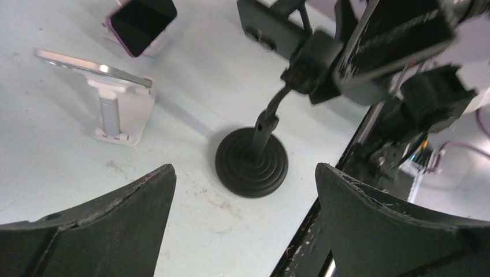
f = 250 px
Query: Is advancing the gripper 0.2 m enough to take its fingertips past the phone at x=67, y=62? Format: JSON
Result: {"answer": true}
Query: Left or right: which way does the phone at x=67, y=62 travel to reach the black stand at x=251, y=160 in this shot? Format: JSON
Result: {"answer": "right"}
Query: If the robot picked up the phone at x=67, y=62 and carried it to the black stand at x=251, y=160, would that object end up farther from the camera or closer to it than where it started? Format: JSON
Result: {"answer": "farther"}
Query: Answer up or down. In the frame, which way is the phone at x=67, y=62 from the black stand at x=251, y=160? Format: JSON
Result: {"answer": "up"}
